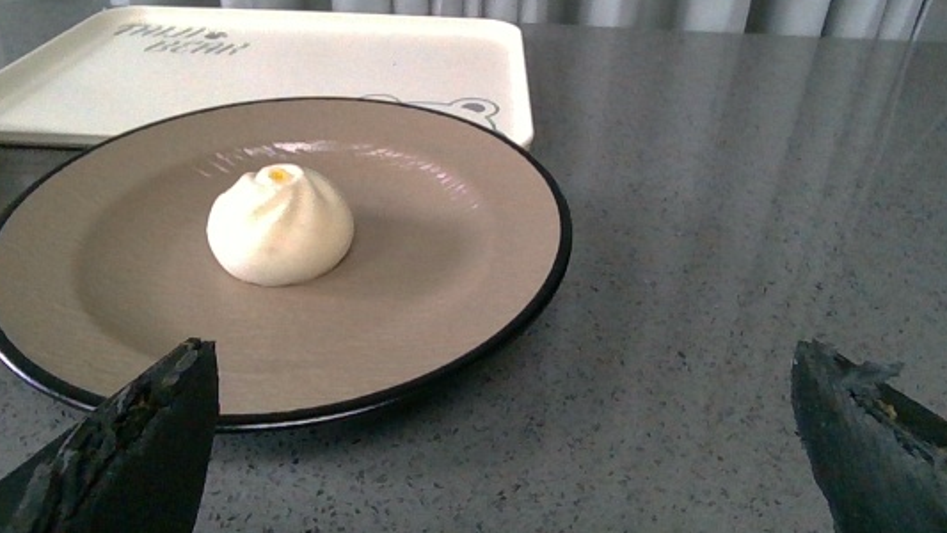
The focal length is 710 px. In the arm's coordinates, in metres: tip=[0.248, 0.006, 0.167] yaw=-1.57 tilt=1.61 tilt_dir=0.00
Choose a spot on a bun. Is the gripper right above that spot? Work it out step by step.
Bun: at (279, 224)
Spot straight below the gripper: below the image
Error right in the image: about -0.067 m
Error up in the image: about 0.155 m
Image right, in the arm's axes = (cos(yaw), sin(yaw)) = (cos(-1.57), sin(-1.57)) = (0.001, -1.000)
Image up, in the arm's axes = (-sin(yaw), cos(yaw)) = (1.000, 0.001)
Move = error right * image right + error up * image up = -0.067 * (0.001, -1.000) + 0.155 * (1.000, 0.001) = (0.155, 0.067) m
New position = tip + move = (0.248, 0.006) + (0.155, 0.067) = (0.403, 0.073) m
Length of the move = sqrt(0.155^2 + 0.067^2) = 0.169 m
Lined up (within 0.02 m)? 0.169 >= 0.02, so no
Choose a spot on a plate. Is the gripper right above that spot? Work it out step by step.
Plate: at (448, 247)
Spot straight below the gripper: below the image
Error right in the image: about -0.003 m
Error up in the image: about 0.179 m
Image right, in the arm's axes = (cos(yaw), sin(yaw)) = (cos(-1.57), sin(-1.57)) = (0.001, -1.000)
Image up, in the arm's axes = (-sin(yaw), cos(yaw)) = (1.000, 0.001)
Move = error right * image right + error up * image up = -0.003 * (0.001, -1.000) + 0.179 * (1.000, 0.001) = (0.179, 0.003) m
New position = tip + move = (0.248, 0.006) + (0.179, 0.003) = (0.427, 0.009) m
Length of the move = sqrt(0.179^2 + 0.003^2) = 0.179 m
Lined up (within 0.02 m)? 0.179 >= 0.02, so no
